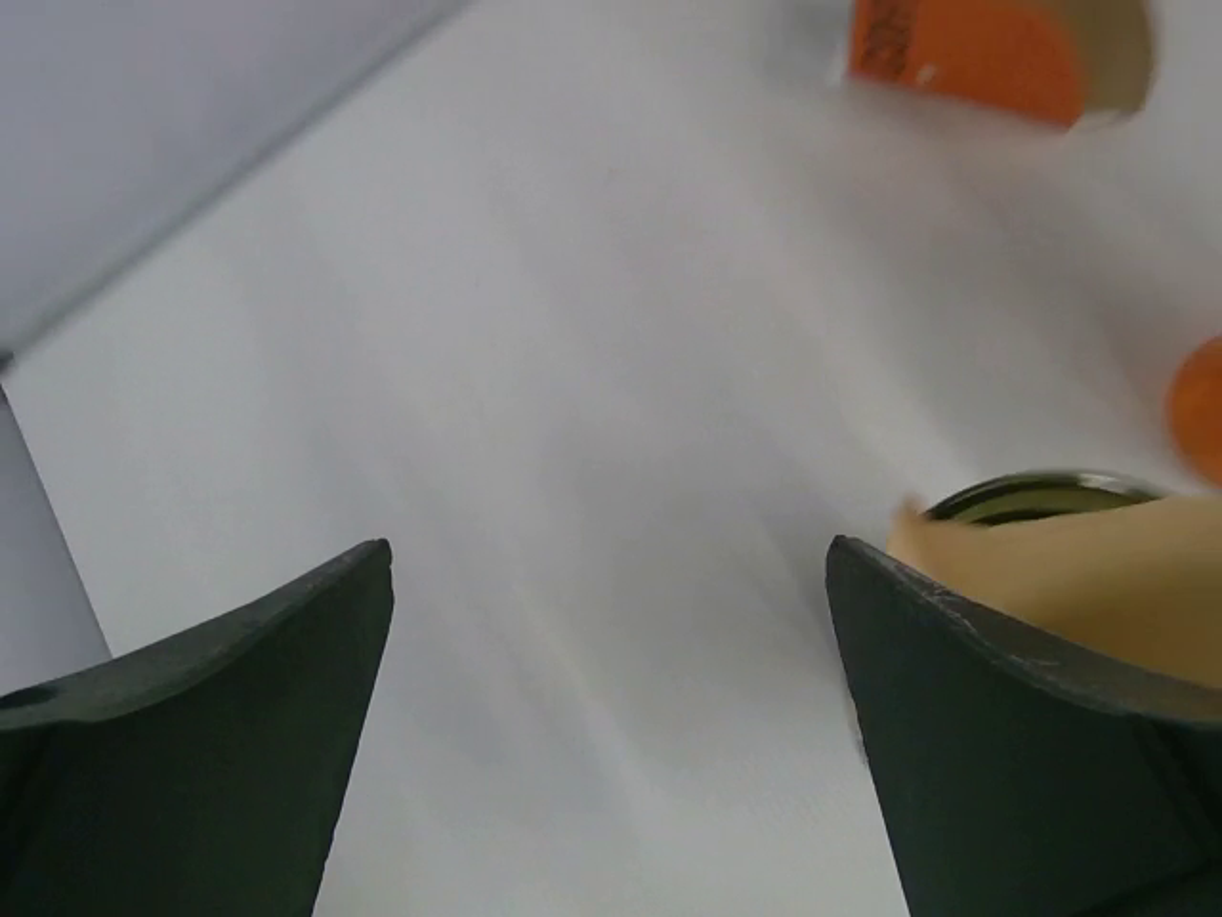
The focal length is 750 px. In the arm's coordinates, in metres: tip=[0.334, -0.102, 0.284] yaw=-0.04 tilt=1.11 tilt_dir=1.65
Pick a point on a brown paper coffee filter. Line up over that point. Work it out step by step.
Brown paper coffee filter: at (1117, 581)
Where the gripper would land: (735, 600)
Error right in the picture ≈ 0.107 m
Error up in the picture ≈ -0.005 m (measured parallel to the ground, though from here the point appears above the landing spot)
Picture right, in the arm's axes = (cos(yaw), sin(yaw)) = (cos(-0.04), sin(-0.04)) = (0.999, -0.040)
Picture up, in the arm's axes = (-sin(yaw), cos(yaw)) = (0.040, 0.999)
Move = error right × picture right + error up × picture up = 0.107 × (0.999, -0.040) + (-0.005) × (0.040, 0.999) = (0.107, -0.009) m
Target = tip + move = (0.334, -0.102) + (0.107, -0.009) = (0.441, -0.111) m
Length of the move = √(0.107² + (-0.009)²) = 0.107 m
Already lined up (within 0.02 m)? 0.107 ≥ 0.02, so no
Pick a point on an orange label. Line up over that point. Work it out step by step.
Orange label: at (990, 52)
Where the gripper would land: (735, 600)
Error right in the picture ≈ 0.143 m
Error up in the picture ≈ 0.266 m
Picture right, in the arm's axes = (cos(yaw), sin(yaw)) = (cos(-0.04), sin(-0.04)) = (0.999, -0.040)
Picture up, in the arm's axes = (-sin(yaw), cos(yaw)) = (0.040, 0.999)
Move = error right × picture right + error up × picture up = 0.143 × (0.999, -0.040) + 0.266 × (0.040, 0.999) = (0.153, 0.260) m
Target = tip + move = (0.334, -0.102) + (0.153, 0.260) = (0.487, 0.158) m
Length of the move = √(0.153² + 0.260²) = 0.302 m
Already lined up (within 0.02 m)? 0.302 ≥ 0.02, so no
